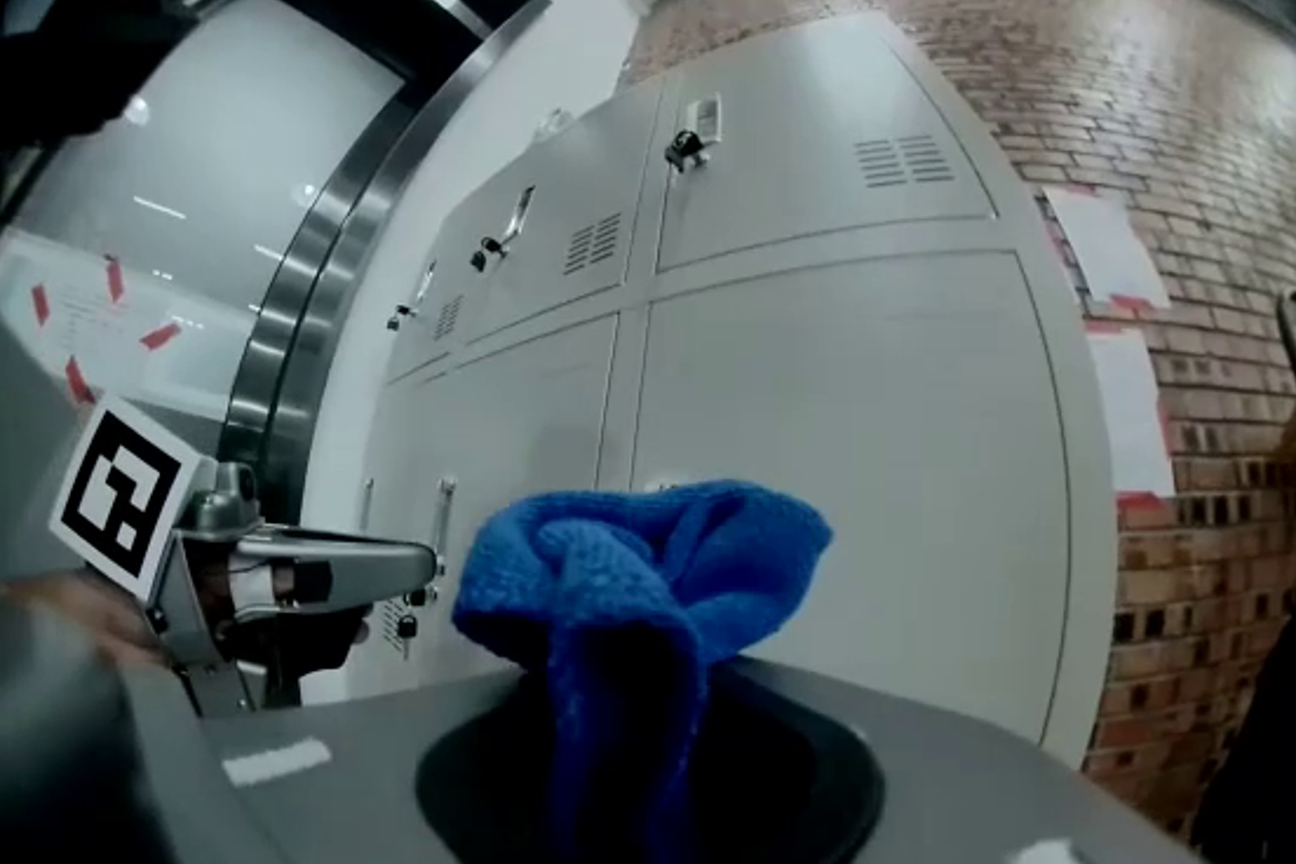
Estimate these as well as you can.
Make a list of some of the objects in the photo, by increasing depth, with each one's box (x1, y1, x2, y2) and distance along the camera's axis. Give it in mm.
- grey metal locker: [634, 254, 1068, 740], 174 mm
- black lock: [664, 129, 704, 174], 264 mm
- grey metal locker: [369, 317, 617, 686], 353 mm
- grey metal locker: [472, 80, 664, 340], 354 mm

